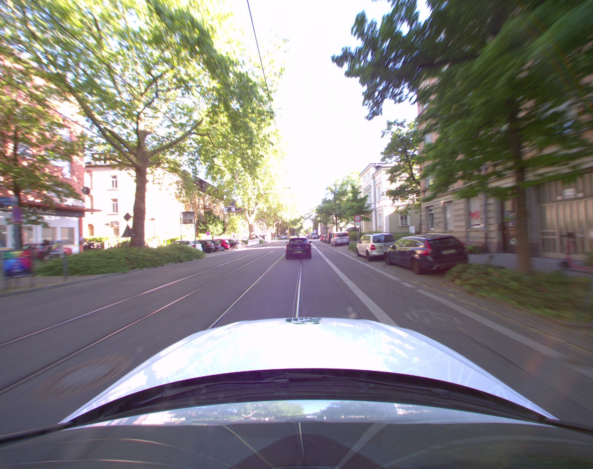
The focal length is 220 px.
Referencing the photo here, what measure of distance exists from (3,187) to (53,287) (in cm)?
1750

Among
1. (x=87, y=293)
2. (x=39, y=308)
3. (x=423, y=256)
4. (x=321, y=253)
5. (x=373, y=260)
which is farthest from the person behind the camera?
(x=321, y=253)

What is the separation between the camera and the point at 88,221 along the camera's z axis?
111 ft

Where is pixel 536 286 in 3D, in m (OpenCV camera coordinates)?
(4.81, 1.08, 4.53)

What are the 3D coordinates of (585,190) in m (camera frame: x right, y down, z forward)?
(11.12, -1.65, 8.66)

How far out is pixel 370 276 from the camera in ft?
28.0

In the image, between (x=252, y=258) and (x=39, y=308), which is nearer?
(x=39, y=308)

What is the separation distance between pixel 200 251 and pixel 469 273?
69.9 ft

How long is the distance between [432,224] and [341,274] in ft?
48.6

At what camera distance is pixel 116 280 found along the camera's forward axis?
8.75 m

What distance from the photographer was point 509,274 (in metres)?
5.46

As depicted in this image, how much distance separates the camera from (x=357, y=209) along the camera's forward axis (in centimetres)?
2026

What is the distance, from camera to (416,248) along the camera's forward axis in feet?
28.5

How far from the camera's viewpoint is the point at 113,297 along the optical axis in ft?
19.9

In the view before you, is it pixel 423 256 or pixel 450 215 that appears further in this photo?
pixel 450 215

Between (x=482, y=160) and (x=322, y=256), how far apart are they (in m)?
11.4

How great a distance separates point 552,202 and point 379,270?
8194 mm

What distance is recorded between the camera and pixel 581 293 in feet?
13.1

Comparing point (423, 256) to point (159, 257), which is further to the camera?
point (159, 257)

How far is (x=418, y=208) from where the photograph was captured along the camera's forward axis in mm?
25406

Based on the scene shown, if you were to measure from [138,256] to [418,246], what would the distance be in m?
13.9

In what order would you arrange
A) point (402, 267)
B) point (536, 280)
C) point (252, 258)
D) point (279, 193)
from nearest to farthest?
point (536, 280)
point (402, 267)
point (252, 258)
point (279, 193)

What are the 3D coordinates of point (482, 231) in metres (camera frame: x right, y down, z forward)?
(10.96, -0.10, 13.38)
